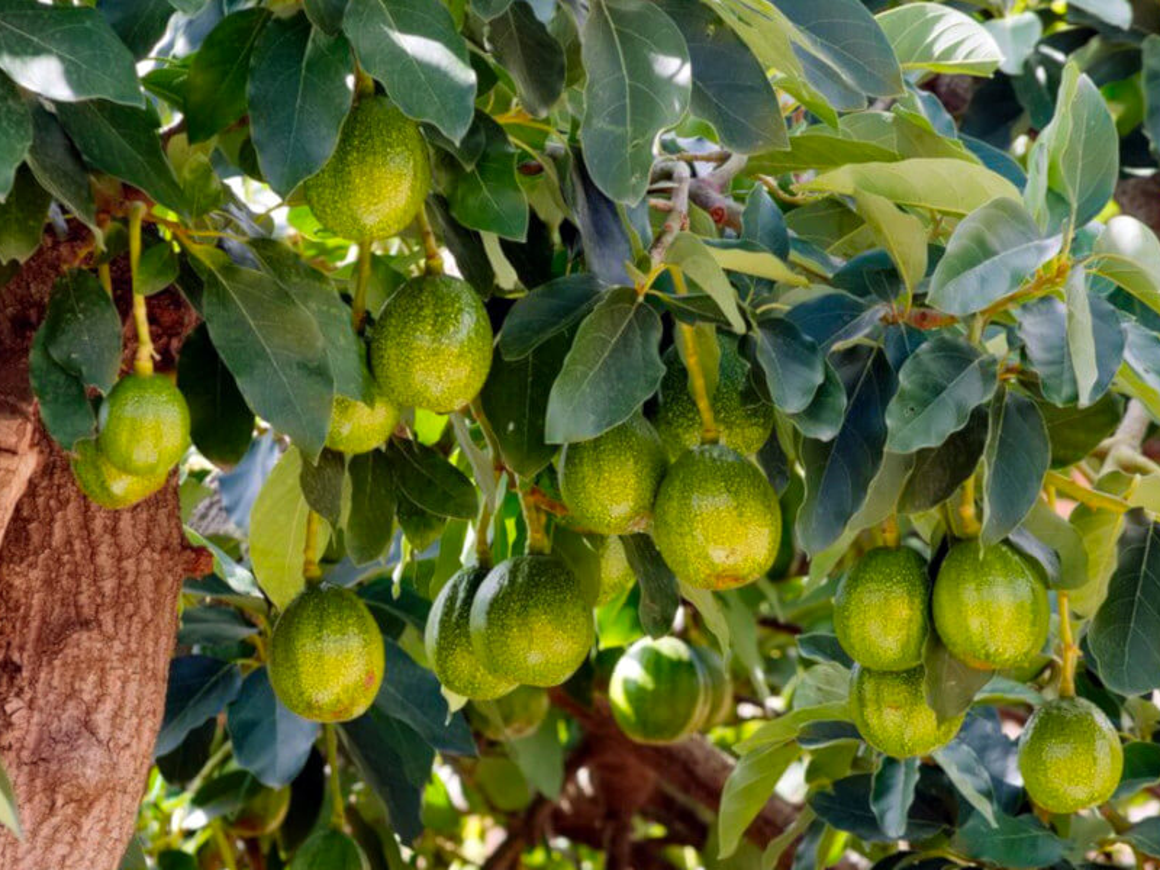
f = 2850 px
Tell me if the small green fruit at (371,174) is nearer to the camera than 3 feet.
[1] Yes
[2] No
[2]
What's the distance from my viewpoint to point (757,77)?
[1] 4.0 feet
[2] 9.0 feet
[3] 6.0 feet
[3]
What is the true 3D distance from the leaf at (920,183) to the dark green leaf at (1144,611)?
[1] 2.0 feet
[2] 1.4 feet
[2]
